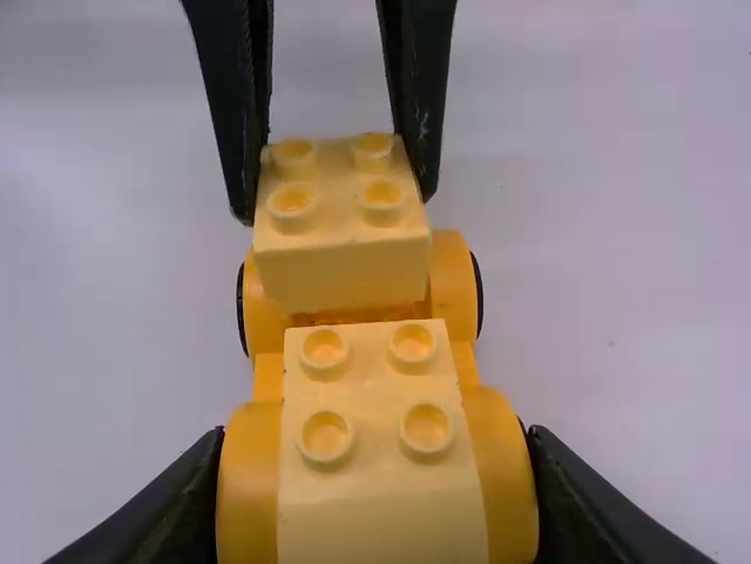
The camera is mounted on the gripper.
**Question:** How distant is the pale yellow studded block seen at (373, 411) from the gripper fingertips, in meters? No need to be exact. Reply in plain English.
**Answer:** The separation between the fingertips and the pale yellow studded block seen at (373, 411) measures 0.02m.

